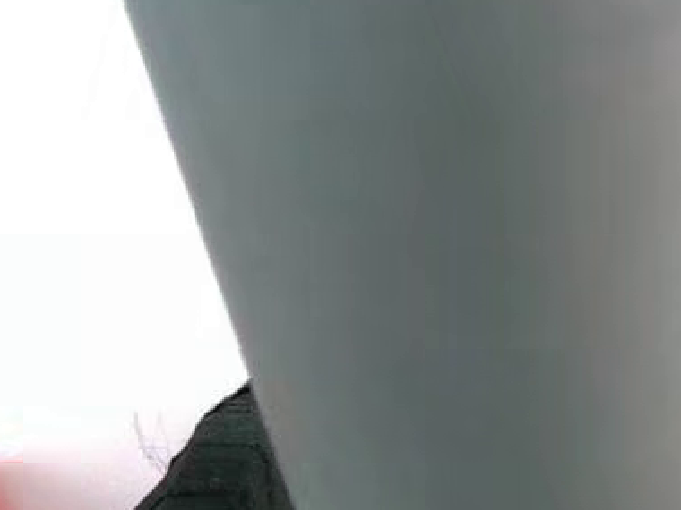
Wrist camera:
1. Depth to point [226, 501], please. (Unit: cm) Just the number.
6.7
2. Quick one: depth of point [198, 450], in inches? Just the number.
2.9
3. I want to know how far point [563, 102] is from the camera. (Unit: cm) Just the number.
4.1
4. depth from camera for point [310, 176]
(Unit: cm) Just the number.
4.7
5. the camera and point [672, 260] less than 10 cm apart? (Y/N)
Y
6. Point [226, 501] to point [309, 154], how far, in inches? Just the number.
1.4
